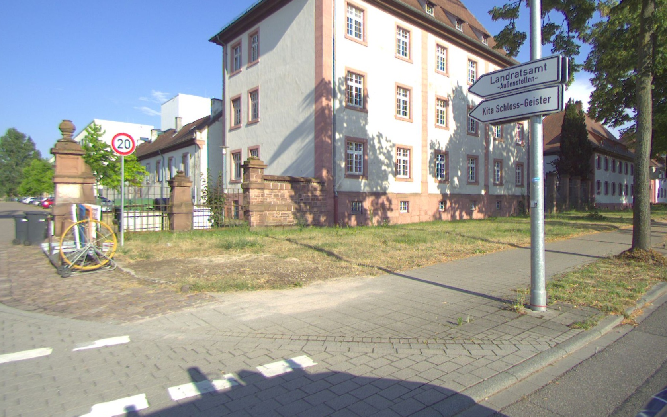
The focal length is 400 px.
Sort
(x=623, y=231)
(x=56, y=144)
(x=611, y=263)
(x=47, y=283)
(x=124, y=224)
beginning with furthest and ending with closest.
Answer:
(x=623, y=231), (x=124, y=224), (x=56, y=144), (x=611, y=263), (x=47, y=283)

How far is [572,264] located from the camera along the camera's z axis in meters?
8.78

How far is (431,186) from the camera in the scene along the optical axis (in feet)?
78.3

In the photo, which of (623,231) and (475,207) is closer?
(623,231)

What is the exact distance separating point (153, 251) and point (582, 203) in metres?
43.8

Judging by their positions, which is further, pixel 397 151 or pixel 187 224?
pixel 397 151

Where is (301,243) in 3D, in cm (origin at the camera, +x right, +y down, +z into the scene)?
(-93, 97, 1165)

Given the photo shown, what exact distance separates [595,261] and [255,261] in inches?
309

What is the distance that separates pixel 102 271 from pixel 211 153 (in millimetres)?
22491

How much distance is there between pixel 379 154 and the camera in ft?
68.3

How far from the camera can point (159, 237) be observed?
1241 centimetres

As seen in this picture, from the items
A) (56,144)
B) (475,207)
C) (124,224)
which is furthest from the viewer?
(475,207)

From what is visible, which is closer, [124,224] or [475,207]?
[124,224]

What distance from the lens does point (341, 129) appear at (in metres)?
19.1

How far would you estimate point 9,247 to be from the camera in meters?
12.8

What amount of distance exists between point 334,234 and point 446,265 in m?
5.50

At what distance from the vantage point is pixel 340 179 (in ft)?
62.5

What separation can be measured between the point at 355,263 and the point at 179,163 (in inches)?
1077

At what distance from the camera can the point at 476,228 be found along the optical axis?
17252 mm

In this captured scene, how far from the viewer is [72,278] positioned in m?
7.99

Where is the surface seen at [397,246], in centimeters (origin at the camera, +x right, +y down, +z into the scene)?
(181, 103, 1111)

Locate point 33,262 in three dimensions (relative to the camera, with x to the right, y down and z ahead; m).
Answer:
(-7.20, 1.24, 9.78)

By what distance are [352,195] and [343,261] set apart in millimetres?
10596
